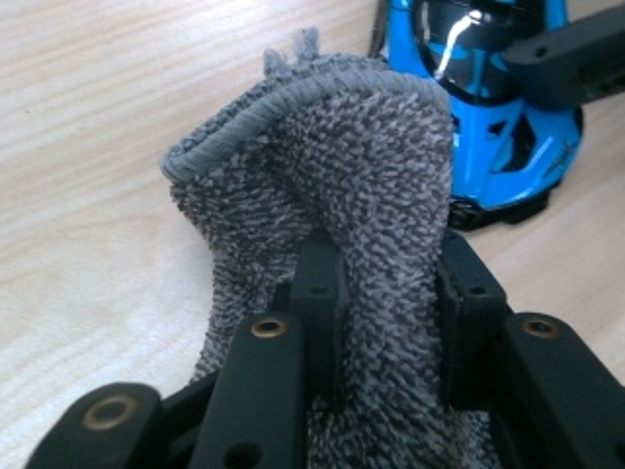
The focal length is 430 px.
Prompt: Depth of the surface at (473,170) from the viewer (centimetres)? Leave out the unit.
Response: 12.2

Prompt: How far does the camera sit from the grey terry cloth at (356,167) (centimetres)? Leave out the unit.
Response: 8.1

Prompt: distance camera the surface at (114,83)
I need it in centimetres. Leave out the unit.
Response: 14.6

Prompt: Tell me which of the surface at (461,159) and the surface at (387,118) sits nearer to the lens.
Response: surface at (387,118)

